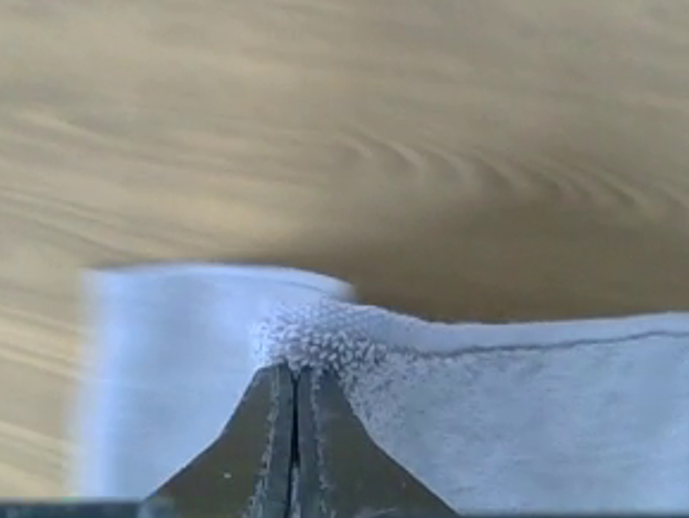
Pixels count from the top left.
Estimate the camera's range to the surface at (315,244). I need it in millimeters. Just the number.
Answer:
421
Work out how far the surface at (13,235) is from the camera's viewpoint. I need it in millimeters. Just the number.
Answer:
474
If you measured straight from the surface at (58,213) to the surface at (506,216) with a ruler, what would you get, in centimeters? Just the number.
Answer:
22.3
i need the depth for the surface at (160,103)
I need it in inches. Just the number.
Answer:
17.5
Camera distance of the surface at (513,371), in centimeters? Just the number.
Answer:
37.4
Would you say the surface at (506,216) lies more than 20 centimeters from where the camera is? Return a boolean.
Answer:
true
